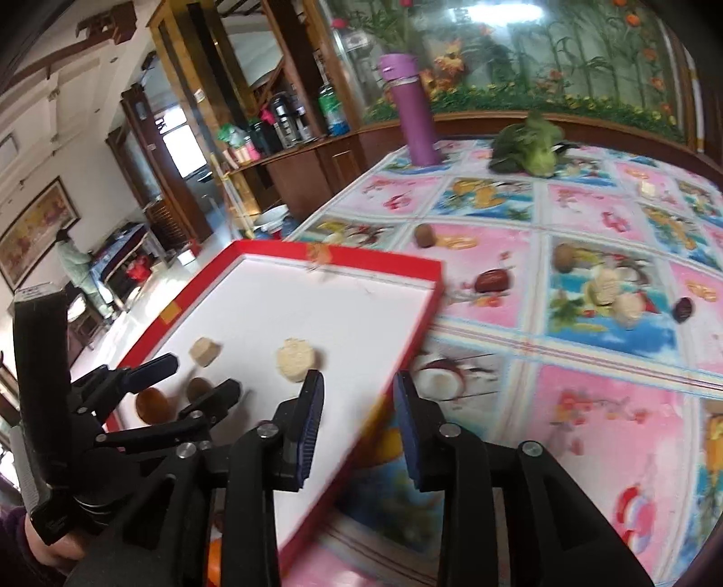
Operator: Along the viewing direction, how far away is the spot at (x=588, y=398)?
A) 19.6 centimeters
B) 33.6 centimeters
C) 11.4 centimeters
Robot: C
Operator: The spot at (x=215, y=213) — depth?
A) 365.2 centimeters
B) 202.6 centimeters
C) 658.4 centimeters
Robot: A
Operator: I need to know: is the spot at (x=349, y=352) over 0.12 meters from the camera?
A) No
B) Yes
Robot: B
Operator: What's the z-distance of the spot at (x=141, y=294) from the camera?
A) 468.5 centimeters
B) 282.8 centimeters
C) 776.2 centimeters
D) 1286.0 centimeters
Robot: B
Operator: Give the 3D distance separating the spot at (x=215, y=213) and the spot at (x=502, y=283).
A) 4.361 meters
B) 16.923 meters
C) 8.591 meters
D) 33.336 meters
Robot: A
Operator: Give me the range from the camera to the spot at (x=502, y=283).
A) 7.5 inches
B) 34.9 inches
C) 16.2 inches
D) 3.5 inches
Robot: A
